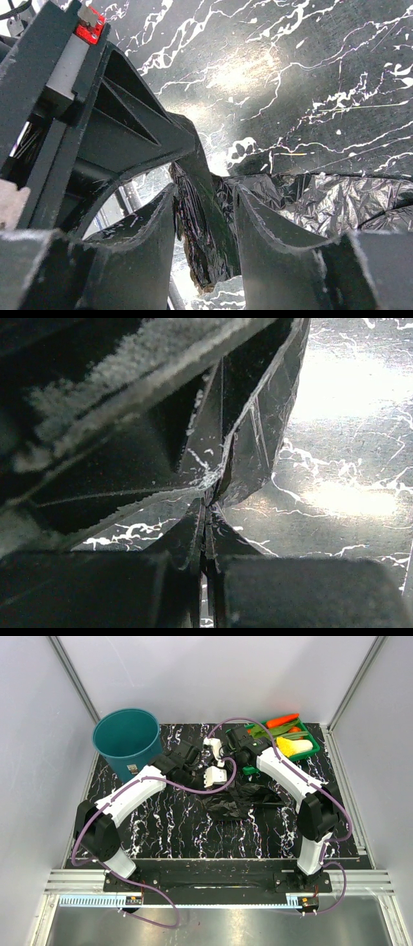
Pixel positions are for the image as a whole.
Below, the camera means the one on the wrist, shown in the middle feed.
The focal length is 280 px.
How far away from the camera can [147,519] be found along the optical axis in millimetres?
320

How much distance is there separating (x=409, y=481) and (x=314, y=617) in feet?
1.006

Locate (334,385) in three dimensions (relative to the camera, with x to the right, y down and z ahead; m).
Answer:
(0.122, -0.084, 0.266)

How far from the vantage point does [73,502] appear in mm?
55

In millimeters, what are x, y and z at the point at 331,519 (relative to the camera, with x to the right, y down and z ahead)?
(130, 48, 293)

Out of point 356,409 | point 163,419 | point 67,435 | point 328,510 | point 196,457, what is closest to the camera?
point 67,435

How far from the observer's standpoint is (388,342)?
253mm

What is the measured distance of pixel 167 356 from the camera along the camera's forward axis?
0.036m

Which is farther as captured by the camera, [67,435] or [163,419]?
[163,419]

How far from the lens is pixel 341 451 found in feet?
0.912

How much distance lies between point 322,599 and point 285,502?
0.270 meters

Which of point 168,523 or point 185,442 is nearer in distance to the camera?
point 185,442

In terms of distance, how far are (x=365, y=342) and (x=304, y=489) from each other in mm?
148

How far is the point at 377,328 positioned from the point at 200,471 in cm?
25.8

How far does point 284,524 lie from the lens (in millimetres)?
301

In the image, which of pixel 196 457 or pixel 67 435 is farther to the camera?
pixel 196 457

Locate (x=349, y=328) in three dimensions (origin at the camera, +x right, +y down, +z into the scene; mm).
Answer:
(130, -133, 254)

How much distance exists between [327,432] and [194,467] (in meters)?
0.226

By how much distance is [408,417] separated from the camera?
264 millimetres

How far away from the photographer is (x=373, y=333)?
9.94 inches

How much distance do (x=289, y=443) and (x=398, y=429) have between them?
0.103 m

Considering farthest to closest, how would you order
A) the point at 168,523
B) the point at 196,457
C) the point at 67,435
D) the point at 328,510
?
the point at 168,523 → the point at 328,510 → the point at 196,457 → the point at 67,435

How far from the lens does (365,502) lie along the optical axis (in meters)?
0.285
